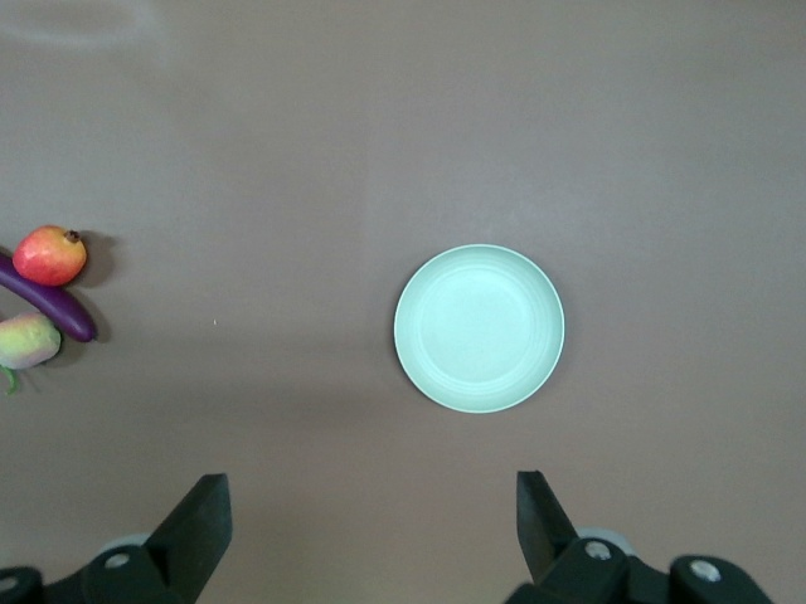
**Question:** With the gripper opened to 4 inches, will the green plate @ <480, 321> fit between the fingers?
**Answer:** no

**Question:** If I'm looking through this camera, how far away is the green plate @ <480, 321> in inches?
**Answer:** 26.1 inches

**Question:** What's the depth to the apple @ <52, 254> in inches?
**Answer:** 24.6 inches

